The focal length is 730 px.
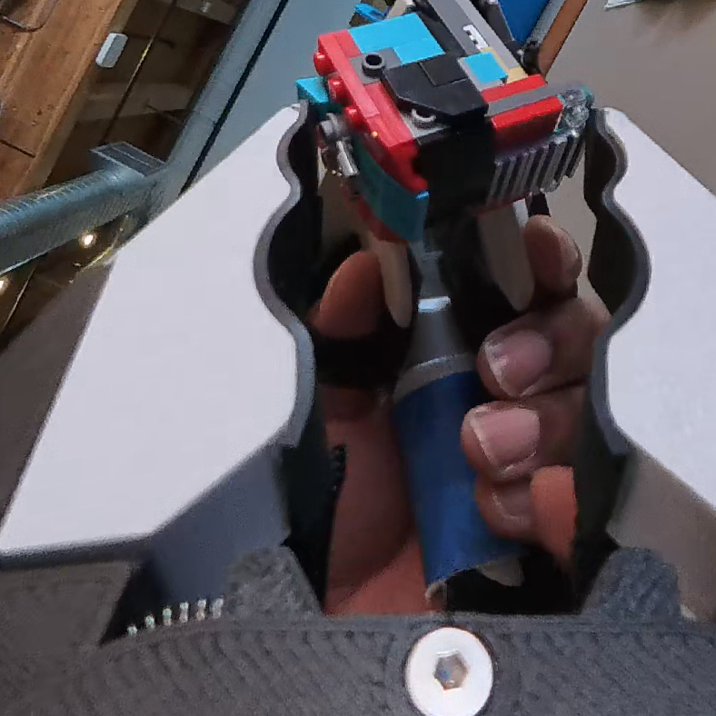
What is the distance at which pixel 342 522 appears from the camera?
22.8cm

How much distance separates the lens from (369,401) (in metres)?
0.22

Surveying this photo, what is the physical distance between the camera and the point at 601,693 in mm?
56

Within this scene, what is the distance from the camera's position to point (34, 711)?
0.194 ft

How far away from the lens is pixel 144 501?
2.88 inches

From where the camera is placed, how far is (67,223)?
513.7 cm

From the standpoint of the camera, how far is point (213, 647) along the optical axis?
0.198ft

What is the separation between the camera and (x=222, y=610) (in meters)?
0.07
